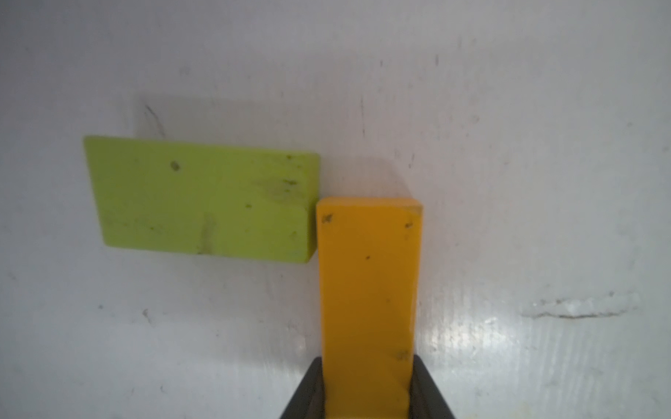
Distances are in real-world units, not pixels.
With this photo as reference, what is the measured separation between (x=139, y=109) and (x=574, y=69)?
0.126 meters

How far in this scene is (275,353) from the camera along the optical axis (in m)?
0.093

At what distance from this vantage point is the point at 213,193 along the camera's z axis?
70mm

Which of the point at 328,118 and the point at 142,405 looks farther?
the point at 142,405

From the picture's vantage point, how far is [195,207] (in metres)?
0.072

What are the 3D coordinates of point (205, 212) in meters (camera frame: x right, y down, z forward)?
(-0.036, 0.001, 0.072)

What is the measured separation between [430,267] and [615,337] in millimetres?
70

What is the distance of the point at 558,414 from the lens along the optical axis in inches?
3.37

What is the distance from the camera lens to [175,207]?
0.073 metres

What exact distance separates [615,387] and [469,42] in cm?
12.5

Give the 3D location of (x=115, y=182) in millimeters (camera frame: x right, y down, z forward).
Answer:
(-61, -7, 73)

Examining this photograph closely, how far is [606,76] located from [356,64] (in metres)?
0.068

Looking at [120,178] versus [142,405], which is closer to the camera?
[120,178]

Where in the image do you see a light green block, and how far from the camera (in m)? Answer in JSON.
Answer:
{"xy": [202, 198], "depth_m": 0.071}

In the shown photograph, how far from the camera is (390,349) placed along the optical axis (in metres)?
0.072

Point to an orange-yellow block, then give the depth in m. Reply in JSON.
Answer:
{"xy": [369, 293], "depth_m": 0.070}

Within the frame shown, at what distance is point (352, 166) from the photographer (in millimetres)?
76

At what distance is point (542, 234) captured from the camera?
7.4 cm
